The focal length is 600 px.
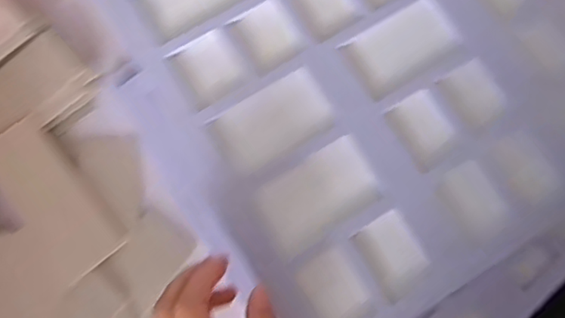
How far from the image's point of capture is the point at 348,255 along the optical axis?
45.0 cm

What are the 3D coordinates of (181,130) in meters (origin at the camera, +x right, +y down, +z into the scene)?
(-0.079, -0.024, 0.479)

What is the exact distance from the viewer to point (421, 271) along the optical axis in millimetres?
446

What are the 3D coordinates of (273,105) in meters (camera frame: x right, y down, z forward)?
(-0.006, -0.043, 0.467)

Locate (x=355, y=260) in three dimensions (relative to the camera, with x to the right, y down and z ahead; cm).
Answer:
(5.3, 7.2, 44.9)

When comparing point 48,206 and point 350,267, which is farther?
point 48,206

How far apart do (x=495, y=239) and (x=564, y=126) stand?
0.363ft

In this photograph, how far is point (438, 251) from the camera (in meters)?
0.449

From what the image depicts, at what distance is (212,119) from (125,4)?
125mm

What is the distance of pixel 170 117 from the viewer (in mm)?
482

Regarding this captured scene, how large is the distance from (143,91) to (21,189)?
129mm

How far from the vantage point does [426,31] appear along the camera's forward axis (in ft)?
1.577

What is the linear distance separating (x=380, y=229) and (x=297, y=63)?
142 mm

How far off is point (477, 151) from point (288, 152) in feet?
0.485

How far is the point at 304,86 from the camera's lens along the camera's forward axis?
18.49 inches

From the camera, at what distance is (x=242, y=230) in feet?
1.492

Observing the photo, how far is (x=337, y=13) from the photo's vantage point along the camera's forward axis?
485 millimetres

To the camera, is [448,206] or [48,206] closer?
[448,206]

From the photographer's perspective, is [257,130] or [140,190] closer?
[257,130]

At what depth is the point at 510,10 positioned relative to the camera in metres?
0.485

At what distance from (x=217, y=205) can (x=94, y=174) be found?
0.121 m
